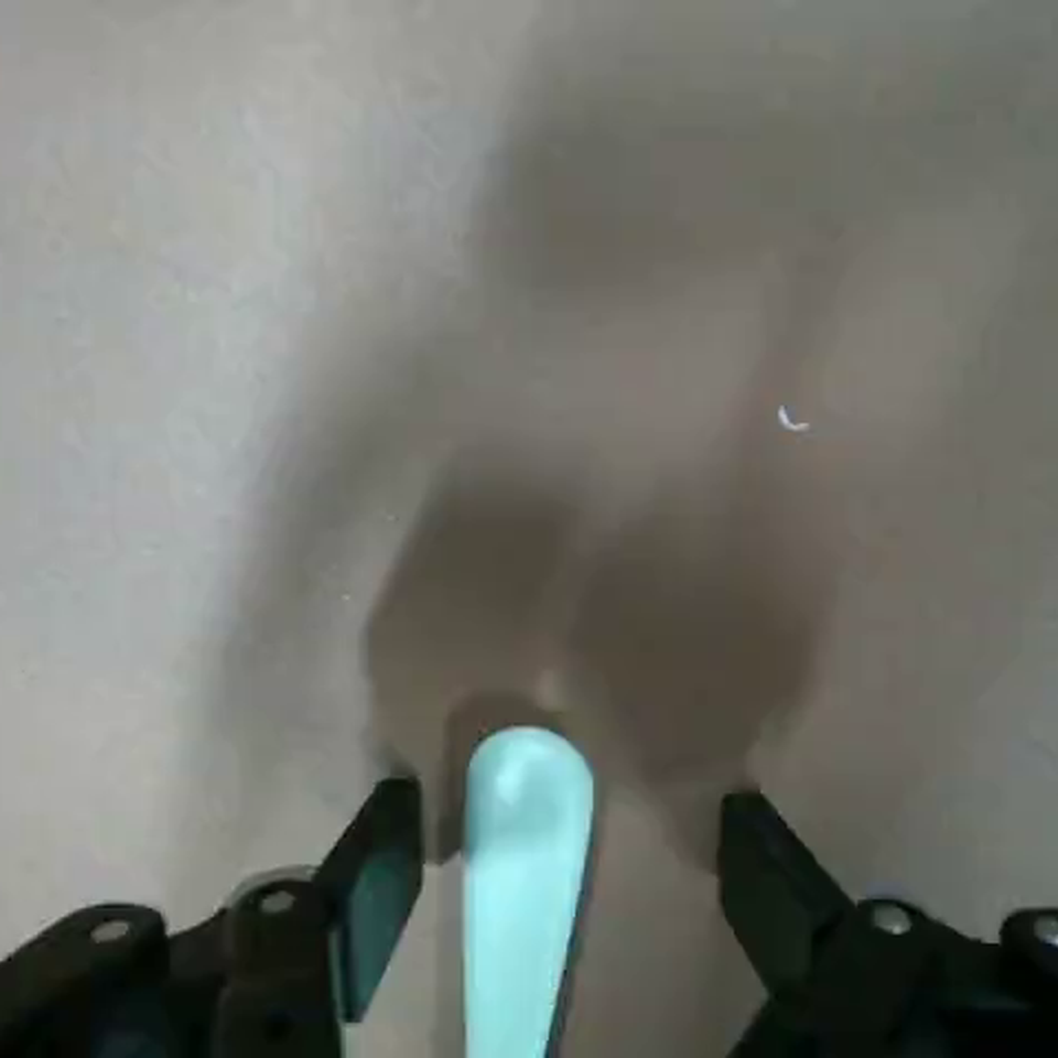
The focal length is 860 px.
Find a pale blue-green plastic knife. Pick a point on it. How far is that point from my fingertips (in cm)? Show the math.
Where the fingertips would meet: at (578, 818), depth ≈ 15.6 cm
Pale blue-green plastic knife: at (527, 816), depth ≈ 14.5 cm
Forward = object depth − fingertip depth = 14.5 − 15.6 = -1.1 cm
Right of the fingertips ≈ -0.8 cm
Down from the fingertips ≈ -0.4 cm
Total distance = √(forward² + right² + down²) = √((-1.1)² + (-0.8)² + (-0.4)²) = 1.4 cm
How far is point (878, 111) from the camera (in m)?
0.110
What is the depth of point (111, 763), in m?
0.156
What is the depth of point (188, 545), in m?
0.140
